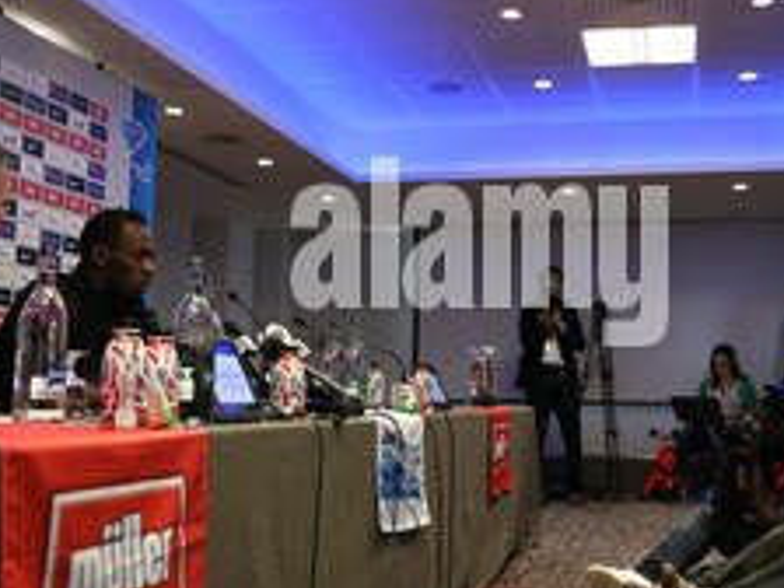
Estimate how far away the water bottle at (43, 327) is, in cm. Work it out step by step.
Opposite edges: (45, 255), (39, 418)
Physical size ≈ 31.2 cm
Apparent size = √((45 - 39)² + (418 - 255)²) = 163 px
Focal length ≈ 950 px
Distance = focal length · physical size / apparent size = 950 · 31.2 / 163 = 181.8 cm
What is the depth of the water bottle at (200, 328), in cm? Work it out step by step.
Opposite edges: (198, 255), (198, 418)
Physical size ≈ 29.7 cm
Apparent size = 418 - 255 = 163 px
Distance = focal length · physical size / apparent size = 950 · 29.7 / 163 = 173.1 cm
